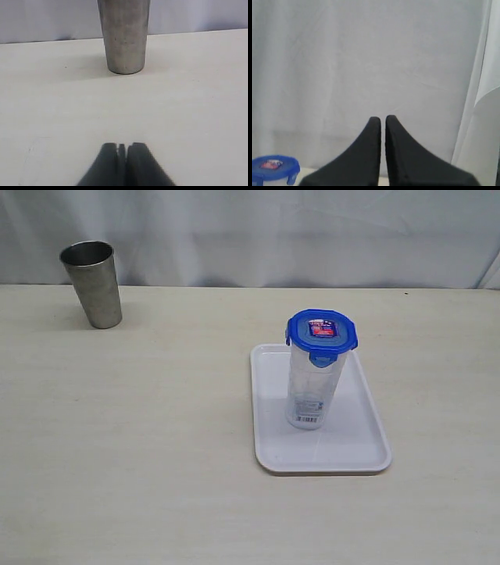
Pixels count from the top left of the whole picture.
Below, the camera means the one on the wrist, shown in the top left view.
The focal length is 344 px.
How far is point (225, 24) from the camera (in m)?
0.70
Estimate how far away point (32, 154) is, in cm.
39.5
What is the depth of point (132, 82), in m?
0.53
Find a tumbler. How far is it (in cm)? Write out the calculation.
Pixel: (124, 19)
Opposite edges: (100, 22), (148, 22)
Size in the image = 148 - 100 = 48 px
Physical size ≈ 7.1 cm
Depth = focal length × physical size / size in the image = 344 × 7.1 / 48 = 50.9 cm
